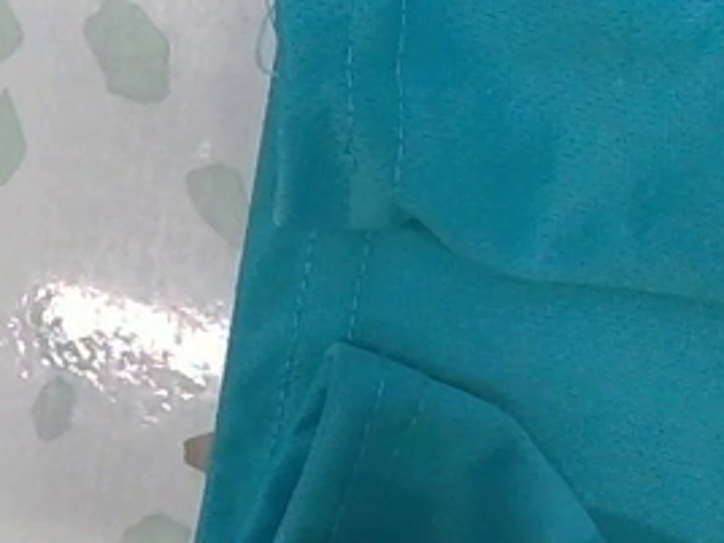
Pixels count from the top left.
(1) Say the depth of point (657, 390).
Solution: 16.3 cm
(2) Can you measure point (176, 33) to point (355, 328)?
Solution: 5.1 cm
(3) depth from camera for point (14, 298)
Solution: 17.6 cm
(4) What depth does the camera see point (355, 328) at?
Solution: 16.6 cm
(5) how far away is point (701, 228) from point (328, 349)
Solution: 6.0 cm
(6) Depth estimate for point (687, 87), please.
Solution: 14.9 cm
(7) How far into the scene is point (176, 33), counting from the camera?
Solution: 16.6 cm
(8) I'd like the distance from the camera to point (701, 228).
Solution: 15.3 cm
